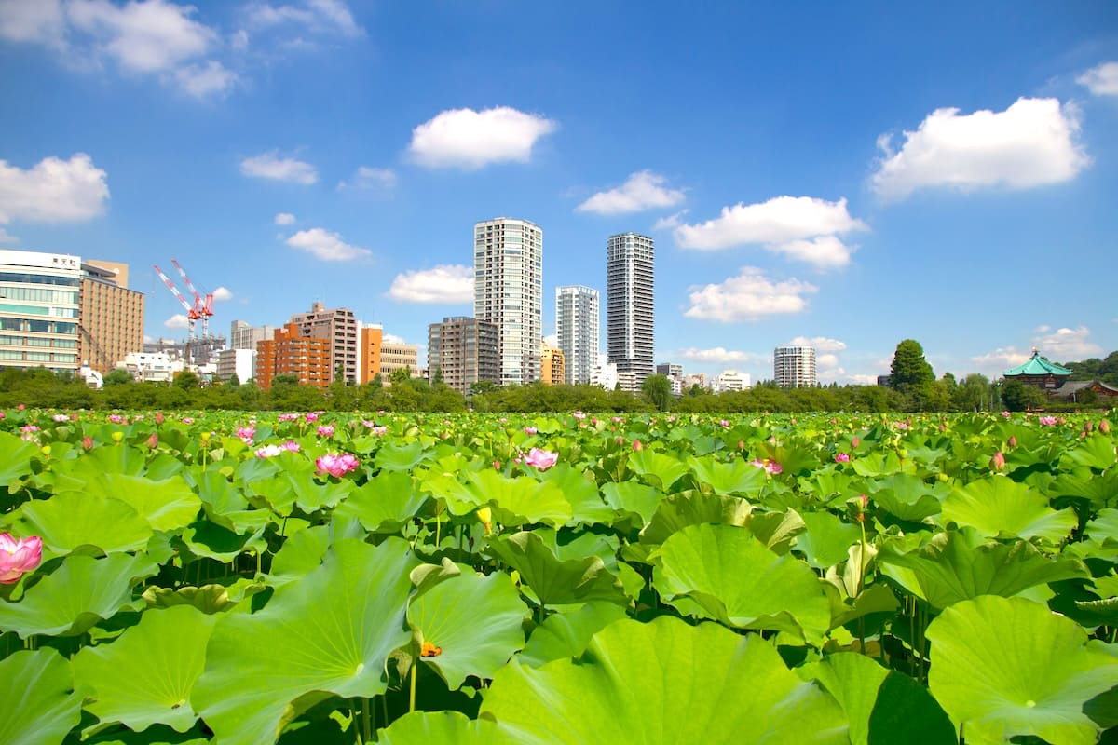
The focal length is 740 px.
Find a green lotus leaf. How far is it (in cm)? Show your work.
Location: (972, 569)
Edges: (879, 566), (1085, 569)
Apparent size = √((1085 − 879)² + (569 − 566)²) = 206 px
Real size ≈ 51.0 cm
Distance from the camera = focal length × real size / apparent size = 740 × 51.0 / 206 = 183.2 cm
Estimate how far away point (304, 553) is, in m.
1.87
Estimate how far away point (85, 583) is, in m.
1.85
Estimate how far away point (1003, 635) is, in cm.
180.8
